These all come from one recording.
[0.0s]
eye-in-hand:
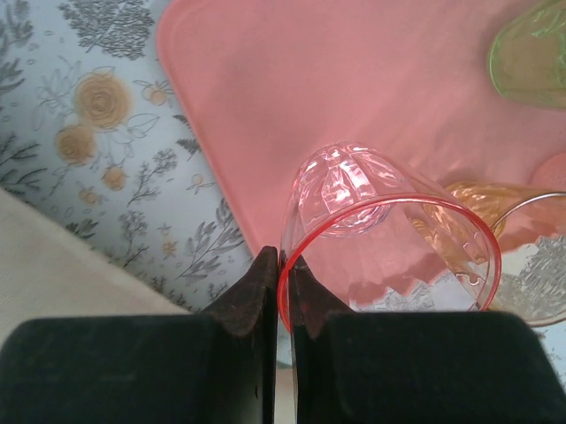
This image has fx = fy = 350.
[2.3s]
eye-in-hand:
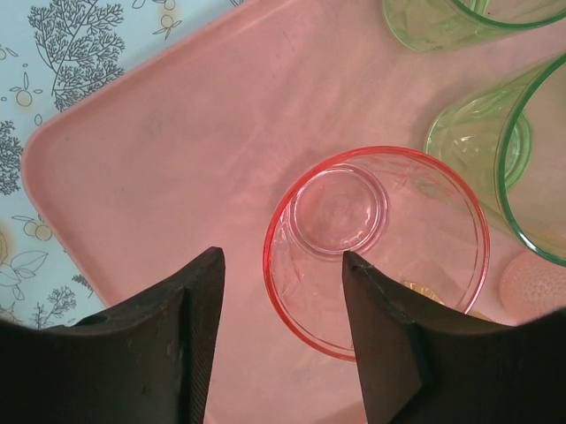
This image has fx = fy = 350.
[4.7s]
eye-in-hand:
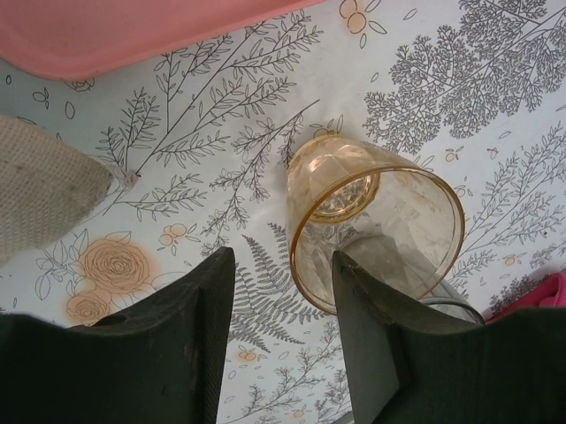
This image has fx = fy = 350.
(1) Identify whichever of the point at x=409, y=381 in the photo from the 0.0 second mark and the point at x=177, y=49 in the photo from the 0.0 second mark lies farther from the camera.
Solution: The point at x=177, y=49 in the photo from the 0.0 second mark
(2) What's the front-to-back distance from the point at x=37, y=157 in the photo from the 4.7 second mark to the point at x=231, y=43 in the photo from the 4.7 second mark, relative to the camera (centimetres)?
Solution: ~5.7 centimetres
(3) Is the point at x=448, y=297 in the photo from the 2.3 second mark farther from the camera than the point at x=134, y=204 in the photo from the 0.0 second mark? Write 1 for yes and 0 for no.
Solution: 0
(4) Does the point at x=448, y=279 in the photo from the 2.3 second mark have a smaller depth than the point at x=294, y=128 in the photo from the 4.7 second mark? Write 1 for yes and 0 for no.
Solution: 0
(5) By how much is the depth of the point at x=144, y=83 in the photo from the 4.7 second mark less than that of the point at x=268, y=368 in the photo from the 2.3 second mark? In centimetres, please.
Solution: 6.7 centimetres
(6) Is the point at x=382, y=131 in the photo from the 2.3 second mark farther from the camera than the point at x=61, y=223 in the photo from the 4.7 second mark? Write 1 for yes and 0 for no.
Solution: 1
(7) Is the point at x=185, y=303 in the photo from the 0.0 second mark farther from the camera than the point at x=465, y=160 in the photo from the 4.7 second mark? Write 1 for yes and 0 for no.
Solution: 1
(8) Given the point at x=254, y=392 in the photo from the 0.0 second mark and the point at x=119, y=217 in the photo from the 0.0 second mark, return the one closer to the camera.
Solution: The point at x=254, y=392 in the photo from the 0.0 second mark
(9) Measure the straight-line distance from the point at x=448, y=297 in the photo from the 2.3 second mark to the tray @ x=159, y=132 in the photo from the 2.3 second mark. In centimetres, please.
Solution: ~21.1 centimetres
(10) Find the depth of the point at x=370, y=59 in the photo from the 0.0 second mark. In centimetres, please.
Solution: ~24.8 centimetres
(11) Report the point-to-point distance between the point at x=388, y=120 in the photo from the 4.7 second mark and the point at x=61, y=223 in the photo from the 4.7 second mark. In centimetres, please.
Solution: ~16.8 centimetres
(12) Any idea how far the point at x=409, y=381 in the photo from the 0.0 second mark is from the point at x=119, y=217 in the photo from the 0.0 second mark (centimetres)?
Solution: ~28.9 centimetres
